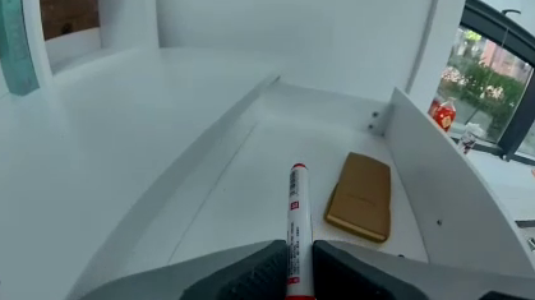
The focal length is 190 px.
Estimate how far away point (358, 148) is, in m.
0.364
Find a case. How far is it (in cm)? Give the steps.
Pixel: (360, 197)
Edge pixels: (334, 185), (390, 207)
Apparent size = sqrt((390 - 334)^2 + (207 - 185)^2) = 60 px
Physical size ≈ 7.9 cm
Distance = focal length * physical size / apparent size = 190 * 7.9 / 60 = 25.0 cm
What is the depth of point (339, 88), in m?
0.592
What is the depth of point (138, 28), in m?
0.357
